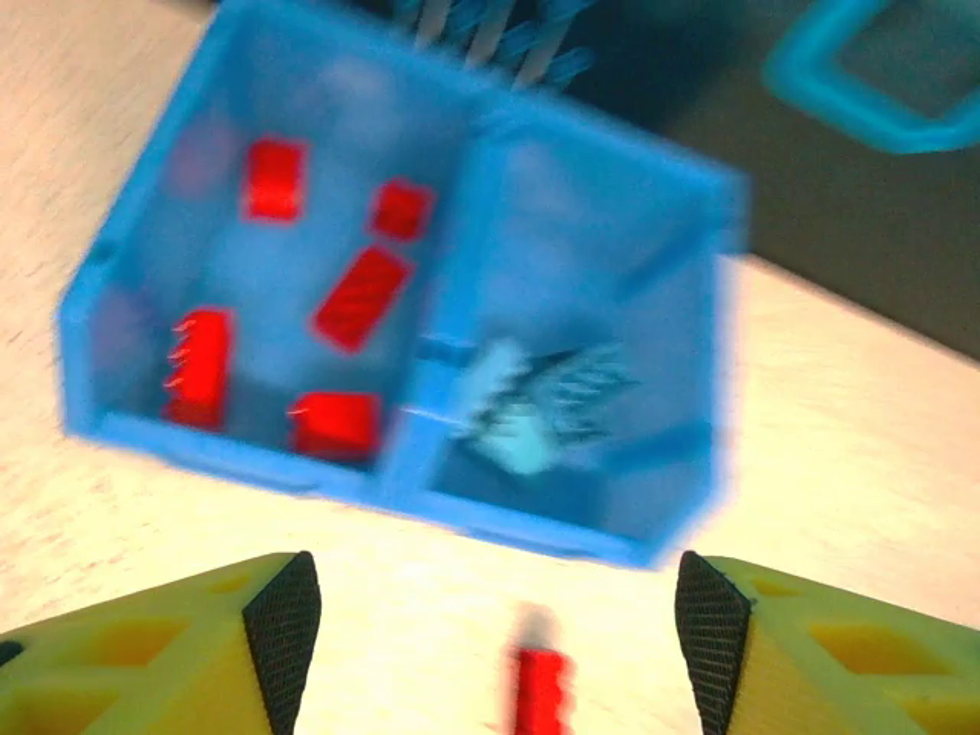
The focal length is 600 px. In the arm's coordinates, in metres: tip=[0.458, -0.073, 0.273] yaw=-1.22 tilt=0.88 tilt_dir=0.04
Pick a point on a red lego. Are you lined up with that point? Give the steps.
Red lego: at (369, 287)
Going straight down, the gripper lands at: (337, 583)
Offset right in the picture ≈ 0.001 m
Offset up in the picture ≈ 0.170 m
Picture right, in the arm's axes = (cos(yaw), sin(yaw)) = (cos(-1.22), sin(-1.22)) = (0.344, -0.939)
Picture up, in the arm's axes = (-sin(yaw), cos(yaw)) = (0.939, 0.344)
Move = offset right · picture right + offset up · picture up = 0.001 · (0.344, -0.939) + 0.170 · (0.939, 0.344) = (0.160, 0.058) m
Target = tip + move = (0.458, -0.073) + (0.160, 0.058) = (0.618, -0.015) m
Length of the move = √(0.160² + 0.058²) = 0.170 m
Lined up (within 0.02 m)? 0.170 ≥ 0.02, so no
